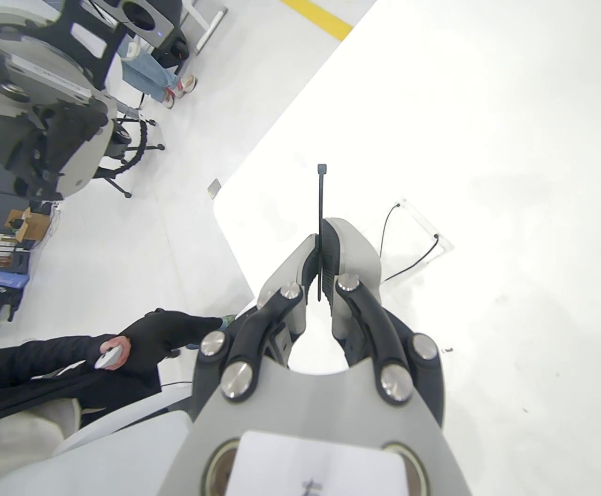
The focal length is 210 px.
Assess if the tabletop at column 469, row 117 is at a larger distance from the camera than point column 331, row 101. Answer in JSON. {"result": false}
